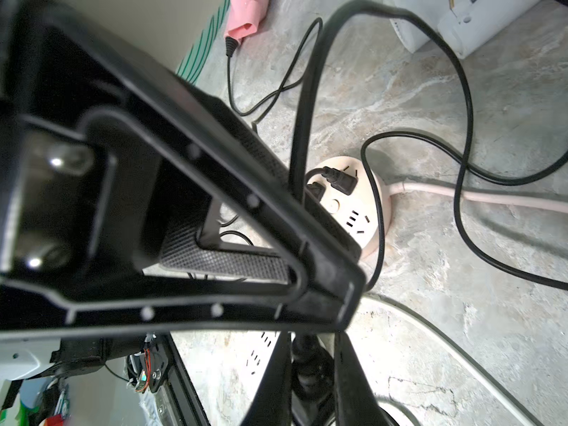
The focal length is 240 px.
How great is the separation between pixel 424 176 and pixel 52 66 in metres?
0.256

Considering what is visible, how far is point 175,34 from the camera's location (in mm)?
90

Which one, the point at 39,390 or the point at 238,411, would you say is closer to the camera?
the point at 238,411

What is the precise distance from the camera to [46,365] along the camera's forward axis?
36.7 cm

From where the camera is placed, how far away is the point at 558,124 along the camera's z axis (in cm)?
16.9

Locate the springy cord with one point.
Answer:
(304,92)

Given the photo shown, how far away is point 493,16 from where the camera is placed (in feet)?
0.602

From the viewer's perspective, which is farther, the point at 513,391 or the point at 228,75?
the point at 228,75

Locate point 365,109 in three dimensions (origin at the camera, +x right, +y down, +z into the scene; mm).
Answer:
(101, -118, 283)

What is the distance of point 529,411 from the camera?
0.154 m

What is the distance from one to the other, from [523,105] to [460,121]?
0.047 metres

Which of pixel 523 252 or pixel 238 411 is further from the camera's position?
pixel 238 411

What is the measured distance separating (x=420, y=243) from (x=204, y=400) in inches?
14.32

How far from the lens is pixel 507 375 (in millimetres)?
165

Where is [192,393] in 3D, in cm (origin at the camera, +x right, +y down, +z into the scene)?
(-13.6, 25.5, 38.4)

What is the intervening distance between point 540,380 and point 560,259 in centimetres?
8.3

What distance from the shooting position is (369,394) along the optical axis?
2.12 inches

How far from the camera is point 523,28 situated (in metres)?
0.194
